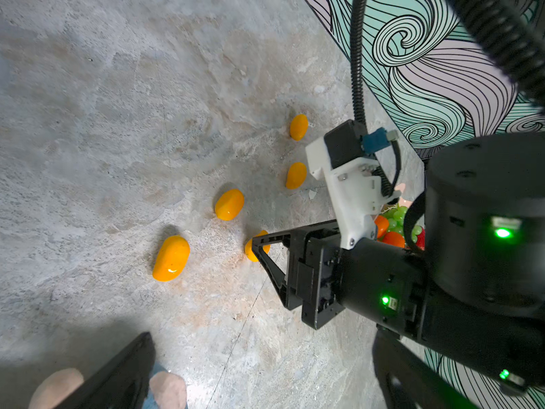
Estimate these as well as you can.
Seen from the camera, point (347, 386) lies at a depth of 385 mm.
The camera sees point (331, 19) at a depth of 466 mm.
Comparing point (441, 310) and point (397, 35), the more distant object is point (397, 35).
Comparing how far point (238, 245) and point (305, 191) are from the camera, the nearer is point (238, 245).
In this image, the depth of point (532, 325) is roughly 109 mm.
